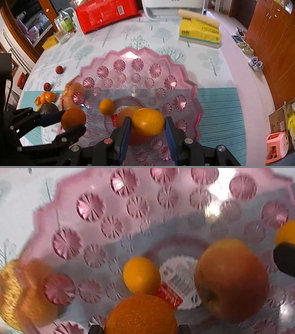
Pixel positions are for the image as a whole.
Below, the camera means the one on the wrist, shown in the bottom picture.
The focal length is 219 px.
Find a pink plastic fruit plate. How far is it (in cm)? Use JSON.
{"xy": [173, 178], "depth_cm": 21.0}
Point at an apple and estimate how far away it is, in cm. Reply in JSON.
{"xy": [231, 281], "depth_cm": 14.8}
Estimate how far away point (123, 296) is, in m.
0.207
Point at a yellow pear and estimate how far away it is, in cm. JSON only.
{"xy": [20, 295], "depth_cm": 15.3}
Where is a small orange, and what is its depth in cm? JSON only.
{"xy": [141, 274], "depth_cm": 18.5}
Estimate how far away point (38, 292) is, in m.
0.162
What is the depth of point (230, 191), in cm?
20.1
